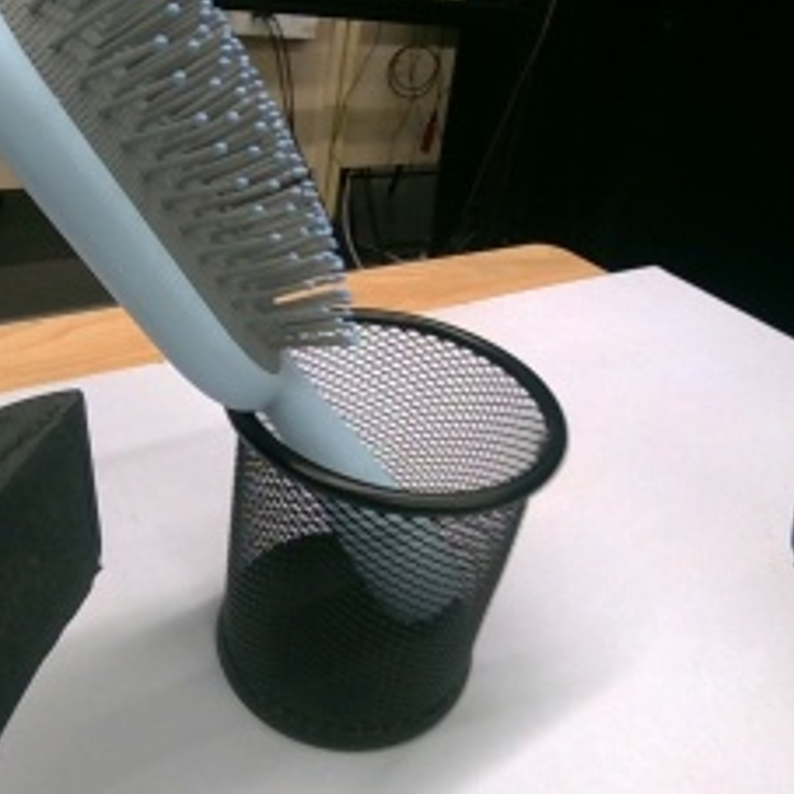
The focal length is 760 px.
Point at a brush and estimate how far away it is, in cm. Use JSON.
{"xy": [82, 47], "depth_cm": 12.1}
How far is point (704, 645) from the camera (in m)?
0.269
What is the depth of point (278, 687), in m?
0.213
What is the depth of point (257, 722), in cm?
21.9
